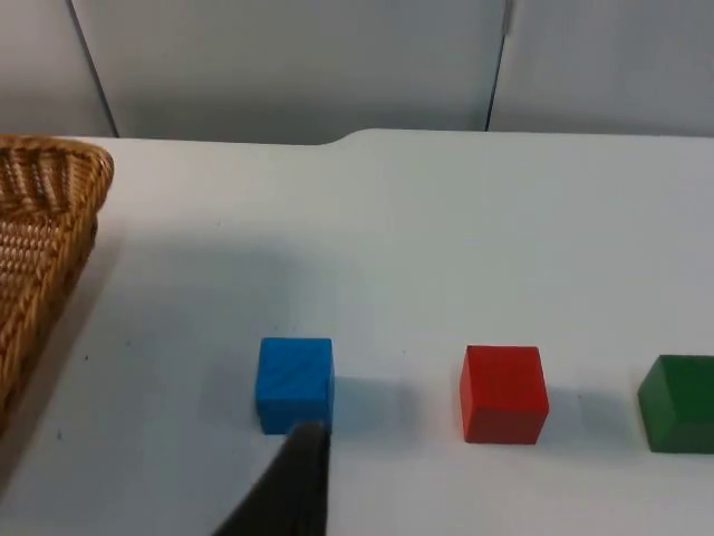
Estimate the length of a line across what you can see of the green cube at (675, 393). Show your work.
Real size ≈ 6.3 cm
Edges: (675, 355), (675, 452)
Size in the image = 452 − 355 = 97 px
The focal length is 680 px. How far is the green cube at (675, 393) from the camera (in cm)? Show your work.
Distance from the camera = focal length × real size / size in the image = 680 × 6.3 / 97 = 44.2 cm
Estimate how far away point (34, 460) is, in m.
0.45
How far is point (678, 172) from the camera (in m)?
0.63
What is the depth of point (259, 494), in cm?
9.0
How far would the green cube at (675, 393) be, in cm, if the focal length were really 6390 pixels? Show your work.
Distance from the camera = focal length × real size / size in the image = 6390 × 6.3 / 97 = 415.0 cm
